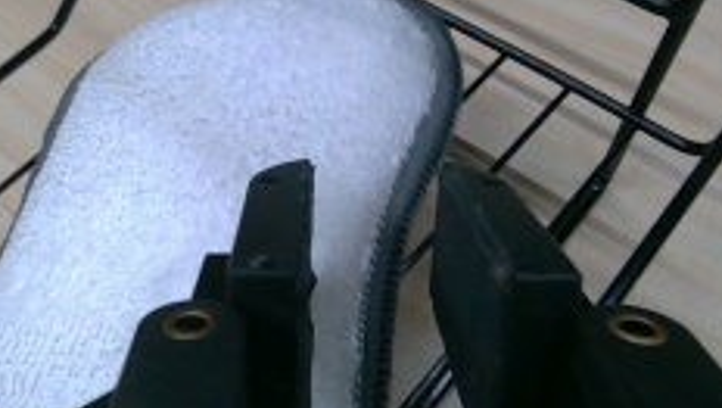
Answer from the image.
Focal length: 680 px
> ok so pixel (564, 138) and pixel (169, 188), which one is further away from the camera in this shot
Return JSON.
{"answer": "pixel (564, 138)"}
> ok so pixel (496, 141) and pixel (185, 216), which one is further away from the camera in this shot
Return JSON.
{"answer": "pixel (496, 141)"}
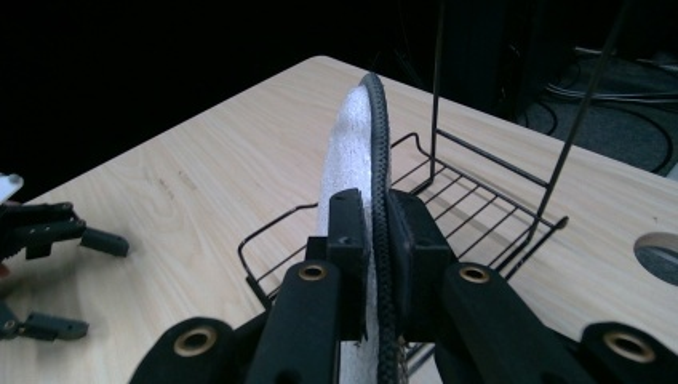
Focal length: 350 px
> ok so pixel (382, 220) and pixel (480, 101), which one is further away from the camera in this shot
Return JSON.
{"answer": "pixel (480, 101)"}
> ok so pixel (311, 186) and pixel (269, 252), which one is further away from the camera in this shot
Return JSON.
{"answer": "pixel (311, 186)"}
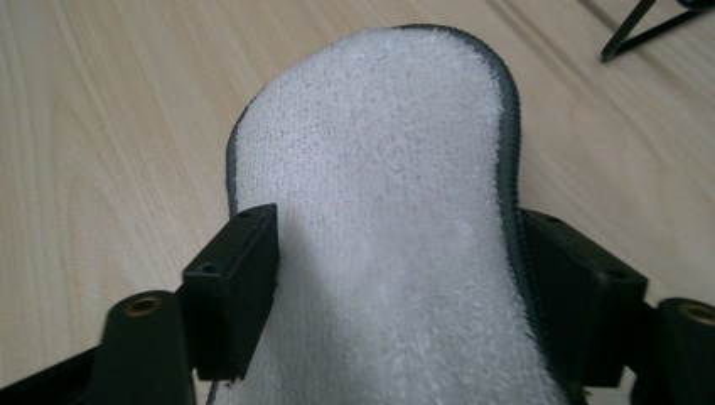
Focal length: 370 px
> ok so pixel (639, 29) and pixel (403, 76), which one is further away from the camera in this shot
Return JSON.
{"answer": "pixel (639, 29)"}
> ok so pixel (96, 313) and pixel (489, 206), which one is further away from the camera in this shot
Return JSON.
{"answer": "pixel (96, 313)"}
